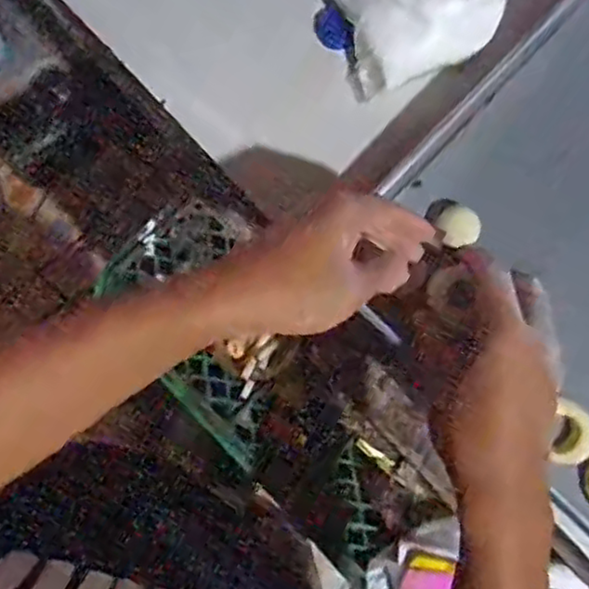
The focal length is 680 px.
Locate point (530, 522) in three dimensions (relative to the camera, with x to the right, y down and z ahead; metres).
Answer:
(0.133, 0.128, 0.392)

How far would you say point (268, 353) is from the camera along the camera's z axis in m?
0.668

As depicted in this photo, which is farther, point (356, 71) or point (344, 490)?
point (344, 490)

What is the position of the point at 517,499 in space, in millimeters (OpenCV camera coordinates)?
(127, 116, 395)

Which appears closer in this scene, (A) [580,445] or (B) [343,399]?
(A) [580,445]

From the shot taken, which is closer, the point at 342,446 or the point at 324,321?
the point at 324,321

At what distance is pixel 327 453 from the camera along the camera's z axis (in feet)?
2.203

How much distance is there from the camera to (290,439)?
67.3cm

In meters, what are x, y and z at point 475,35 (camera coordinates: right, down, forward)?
(0.139, -0.199, 0.516)

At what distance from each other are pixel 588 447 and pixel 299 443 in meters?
0.273

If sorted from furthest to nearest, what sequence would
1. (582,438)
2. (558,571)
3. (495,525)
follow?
(558,571) → (582,438) → (495,525)

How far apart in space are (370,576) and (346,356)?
204 millimetres

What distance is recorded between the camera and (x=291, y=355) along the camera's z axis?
67.5 centimetres

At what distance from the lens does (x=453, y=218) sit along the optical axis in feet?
1.646

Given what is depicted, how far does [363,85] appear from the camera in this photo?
0.536 meters

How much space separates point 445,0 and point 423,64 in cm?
4.8

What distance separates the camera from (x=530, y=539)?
39.0 centimetres

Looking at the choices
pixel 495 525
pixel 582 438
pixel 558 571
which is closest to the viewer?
pixel 495 525

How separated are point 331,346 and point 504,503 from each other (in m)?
0.299

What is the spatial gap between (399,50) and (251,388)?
1.131 ft

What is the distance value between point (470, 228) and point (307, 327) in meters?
0.179

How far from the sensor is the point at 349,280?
39.5 centimetres

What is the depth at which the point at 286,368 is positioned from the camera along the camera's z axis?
675 mm
